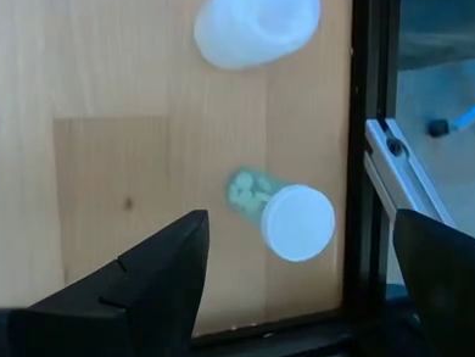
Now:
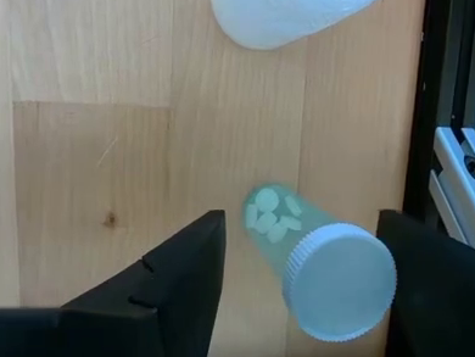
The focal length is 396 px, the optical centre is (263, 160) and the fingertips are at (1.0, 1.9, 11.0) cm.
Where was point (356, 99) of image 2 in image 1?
[305, 101]
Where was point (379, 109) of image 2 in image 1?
[323, 108]
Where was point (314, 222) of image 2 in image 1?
[278, 189]
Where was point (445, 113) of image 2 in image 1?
[372, 109]
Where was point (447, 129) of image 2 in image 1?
[374, 121]
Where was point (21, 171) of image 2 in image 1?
[60, 170]
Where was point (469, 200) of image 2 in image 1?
[391, 172]
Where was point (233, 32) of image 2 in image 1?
[211, 59]
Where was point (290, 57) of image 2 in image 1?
[254, 74]
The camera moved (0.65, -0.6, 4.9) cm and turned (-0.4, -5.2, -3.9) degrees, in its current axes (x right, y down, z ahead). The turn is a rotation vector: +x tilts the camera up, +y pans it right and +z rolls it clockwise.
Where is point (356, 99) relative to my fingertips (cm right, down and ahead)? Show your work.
In image 1: (305, 101)
Lens distortion: small
With the camera's turn undone = (305, 101) rotated by (0.4, 5.2, 3.9) degrees = (346, 102)
Shift in x = 346 - 356 = -10 px
Pixels from centre = 346 - 263 = 83 px
Depth = (focal length * move right - pixels from centre * move ahead) / shift = (396 * 0.65 - 83 * 4.9) / (-10) = (257.4 - 406.7) / (-10) = -149.3 / (-10) = 14.9 cm
Right of the camera = (x - centre x) * depth / focal length = (356 - 263) * 14.9 / 396 = 3.5 cm
Down from the camera = (y - centre y) * depth / focal length = (99 - 160) * 14.9 / 396 = -2.3 cm
From the fingertips = (right, down, depth) - fingertips = (3.5, -2.3, 14.9) - (1.0, 1.9, 11.0) = (2.5, -4.2, 3.9) cm
Would closing now pinch that exact spot? no
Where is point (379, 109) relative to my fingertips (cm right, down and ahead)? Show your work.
In image 1: (323, 108)
Lens distortion: small
With the camera's turn undone = (323, 108) rotated by (0.4, 5.2, 3.9) degrees = (364, 110)
Shift in x = 364 - 379 = -15 px
Pixels from centre = 364 - 263 = 101 px
Depth = (focal length * move right - pixels from centre * move ahead) / shift = (396 * 0.65 - 101 * 4.9) / (-15) = (257.4 - 494.9) / (-15) = -237.5 / (-15) = 15.8 cm
Right of the camera = (x - centre x) * depth / focal length = (379 - 263) * 15.8 / 396 = 4.6 cm
Down from the camera = (y - centre y) * depth / focal length = (109 - 160) * 15.8 / 396 = -2.0 cm
From the fingertips = (right, down, depth) - fingertips = (4.6, -2.0, 15.8) - (1.0, 1.9, 11.0) = (3.6, -3.9, 4.8) cm
Would closing now pinch that exact spot? no
